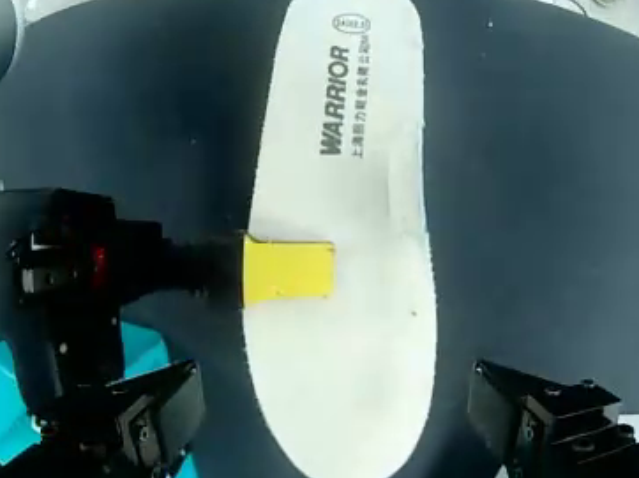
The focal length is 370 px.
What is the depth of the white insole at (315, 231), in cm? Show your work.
Real size: about 7.2 cm
Edge pixels: (249, 231), (426, 231)
Size in pixels = 426 - 249 = 177 px
Depth = focal length * real size / size in pixels = 370 * 7.2 / 177 = 15.1 cm
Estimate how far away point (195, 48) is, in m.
0.295
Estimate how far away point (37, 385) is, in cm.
11.1
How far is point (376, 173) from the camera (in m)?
0.152
